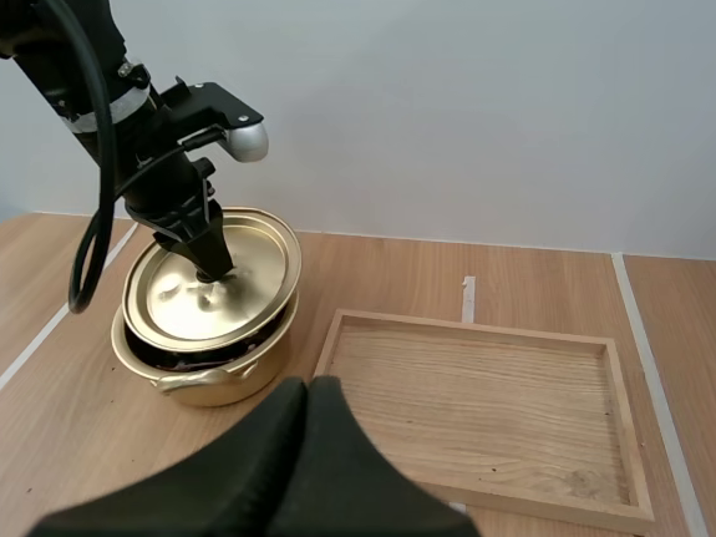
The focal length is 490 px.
[INFO] deeper object, the pot at pixel (198, 369) vs pixel (670, 151): pixel (670, 151)
[INFO] deeper object, pixel (579, 477) vs the tray at pixel (485, 394): the tray at pixel (485, 394)
[INFO] deeper object, pixel (391, 94) vs pixel (497, 434): pixel (391, 94)
[INFO] deeper object, pixel (128, 238) vs pixel (238, 143): pixel (128, 238)
[INFO] depth of pixel (32, 148): 62.8 centimeters
[INFO] the pot at pixel (198, 369) distance from the tray at pixel (485, 394): 24.2 centimeters
[INFO] estimated 3D distance, pixel (391, 94) to pixel (670, 151): 27.6 centimeters
